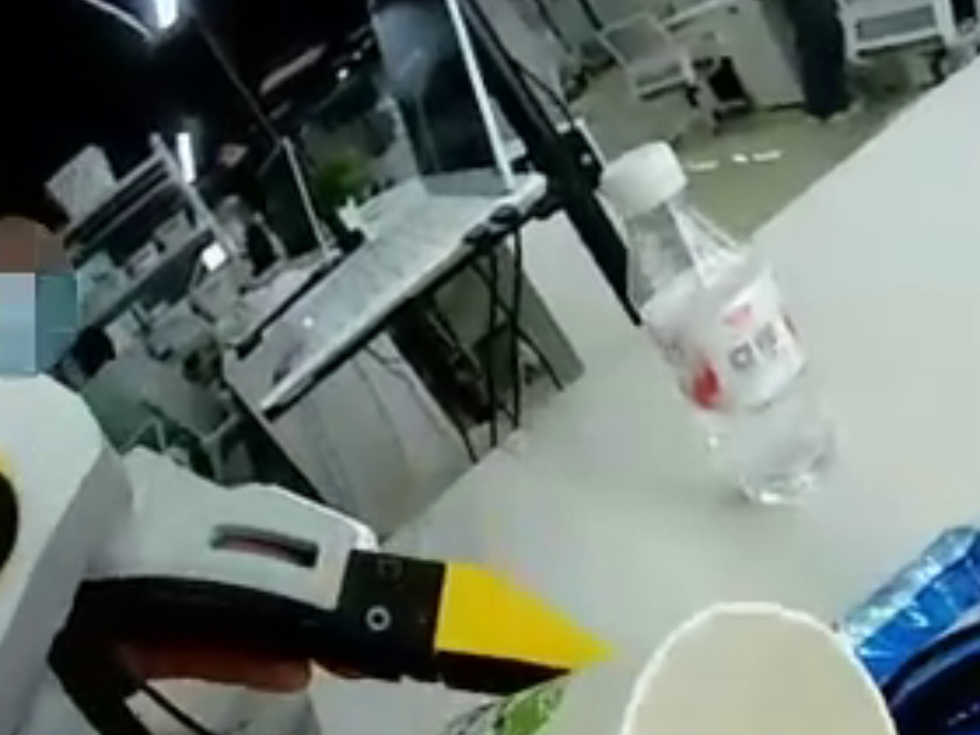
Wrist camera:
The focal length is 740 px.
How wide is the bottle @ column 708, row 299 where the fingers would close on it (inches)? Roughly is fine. 2 in
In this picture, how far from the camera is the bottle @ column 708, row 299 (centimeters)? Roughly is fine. Close to 29 cm.
